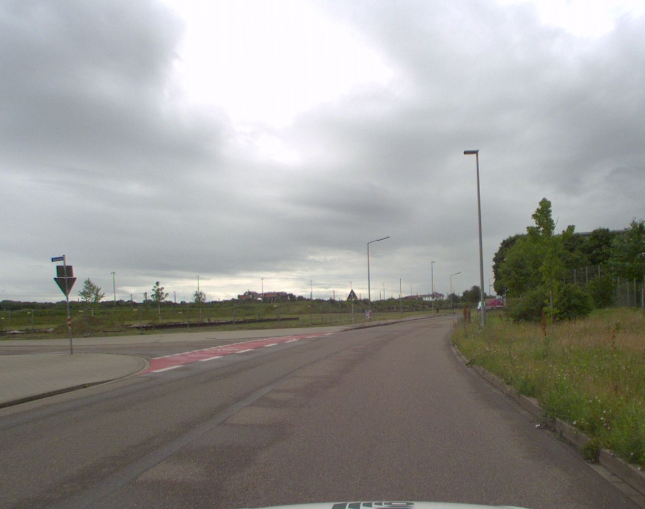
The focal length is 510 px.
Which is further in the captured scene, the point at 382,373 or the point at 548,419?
the point at 382,373

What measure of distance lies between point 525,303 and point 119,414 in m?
18.7

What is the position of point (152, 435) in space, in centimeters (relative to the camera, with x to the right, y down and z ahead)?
(-193, 207, 580)

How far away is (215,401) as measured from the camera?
25.9 feet

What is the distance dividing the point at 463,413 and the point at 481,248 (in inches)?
637

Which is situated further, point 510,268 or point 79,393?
point 510,268

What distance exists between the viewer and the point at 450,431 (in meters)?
5.59

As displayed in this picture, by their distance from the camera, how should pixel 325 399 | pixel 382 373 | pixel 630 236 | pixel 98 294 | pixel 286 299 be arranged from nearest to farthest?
pixel 325 399 < pixel 382 373 < pixel 630 236 < pixel 286 299 < pixel 98 294

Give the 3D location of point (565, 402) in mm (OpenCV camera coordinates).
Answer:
(2926, 1756, 5691)

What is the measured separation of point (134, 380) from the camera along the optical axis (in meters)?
10.8

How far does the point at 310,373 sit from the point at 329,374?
1.74ft

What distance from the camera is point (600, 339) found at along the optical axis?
11.2m

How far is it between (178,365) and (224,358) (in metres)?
1.85

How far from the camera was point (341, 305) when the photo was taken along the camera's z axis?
5315 cm

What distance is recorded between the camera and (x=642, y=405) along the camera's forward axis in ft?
12.5

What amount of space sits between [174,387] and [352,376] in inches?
138

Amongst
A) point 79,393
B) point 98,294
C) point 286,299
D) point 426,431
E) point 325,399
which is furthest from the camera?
point 98,294

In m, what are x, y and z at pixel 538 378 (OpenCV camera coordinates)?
(3.22, 1.81, 7.10)

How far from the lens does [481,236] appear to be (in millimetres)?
21694

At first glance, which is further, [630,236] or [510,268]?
[510,268]

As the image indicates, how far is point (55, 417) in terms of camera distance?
717 cm

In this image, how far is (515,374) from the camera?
793 centimetres

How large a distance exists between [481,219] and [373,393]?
1541cm
